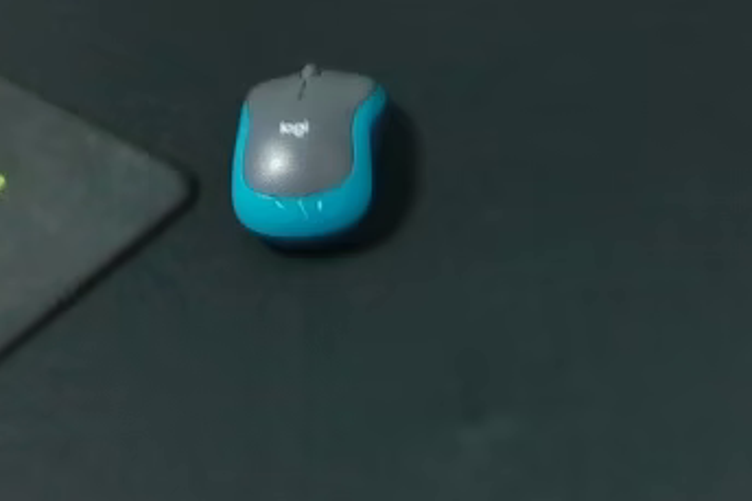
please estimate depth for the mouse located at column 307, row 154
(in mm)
About 497 mm
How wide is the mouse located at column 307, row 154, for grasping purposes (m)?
About 0.055 m
